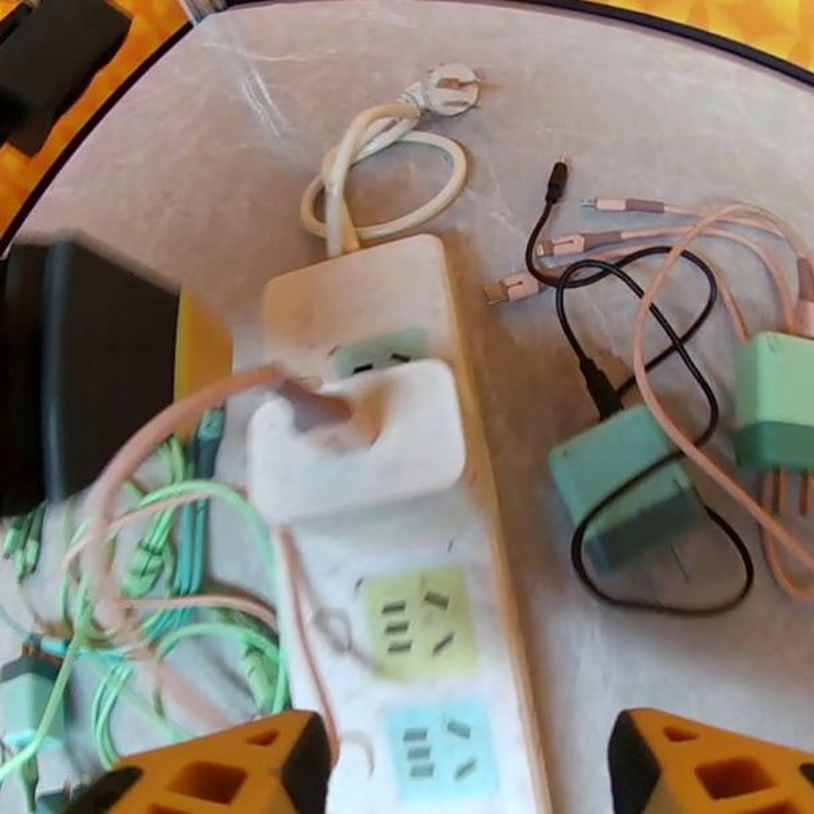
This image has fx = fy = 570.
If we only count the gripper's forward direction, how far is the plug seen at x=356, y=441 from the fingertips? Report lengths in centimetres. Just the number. 5.5
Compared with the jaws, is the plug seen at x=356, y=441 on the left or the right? left
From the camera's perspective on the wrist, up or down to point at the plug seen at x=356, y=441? up
